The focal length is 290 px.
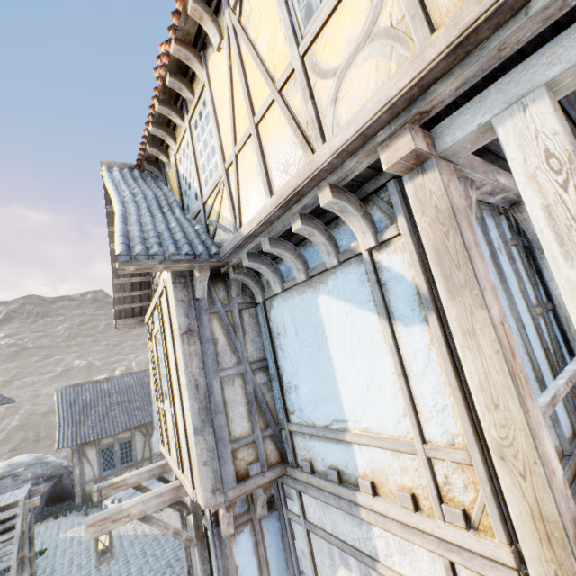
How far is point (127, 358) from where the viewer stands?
7338 cm

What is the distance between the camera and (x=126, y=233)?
3.64m

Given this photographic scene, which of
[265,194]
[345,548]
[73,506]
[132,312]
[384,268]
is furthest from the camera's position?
[73,506]

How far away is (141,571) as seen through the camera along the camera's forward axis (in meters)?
8.78

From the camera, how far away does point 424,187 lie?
2055mm

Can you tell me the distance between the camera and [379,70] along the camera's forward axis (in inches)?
72.7

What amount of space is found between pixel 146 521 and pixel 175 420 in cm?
137

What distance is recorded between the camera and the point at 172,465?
5062 millimetres

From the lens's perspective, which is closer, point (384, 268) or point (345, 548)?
point (384, 268)

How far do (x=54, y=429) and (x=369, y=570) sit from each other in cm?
5411

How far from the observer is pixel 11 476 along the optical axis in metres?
14.7

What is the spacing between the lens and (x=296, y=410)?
3.77 meters

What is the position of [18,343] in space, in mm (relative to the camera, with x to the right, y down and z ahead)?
(-68382, 14042, 73062)

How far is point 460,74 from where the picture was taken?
5.18 ft

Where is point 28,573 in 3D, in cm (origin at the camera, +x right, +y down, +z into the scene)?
(-720, 793, 799)

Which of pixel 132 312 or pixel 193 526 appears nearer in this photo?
pixel 193 526

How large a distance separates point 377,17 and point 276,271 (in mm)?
2550

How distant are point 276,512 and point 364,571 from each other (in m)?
1.69

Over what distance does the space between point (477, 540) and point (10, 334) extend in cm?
10976

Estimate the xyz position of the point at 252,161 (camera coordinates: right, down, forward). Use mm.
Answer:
(-389, -1384, 3152)

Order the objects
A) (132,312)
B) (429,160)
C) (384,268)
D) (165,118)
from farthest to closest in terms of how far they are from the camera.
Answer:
(132,312), (165,118), (384,268), (429,160)

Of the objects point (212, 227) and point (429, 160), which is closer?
point (429, 160)

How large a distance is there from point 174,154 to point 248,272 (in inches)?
114
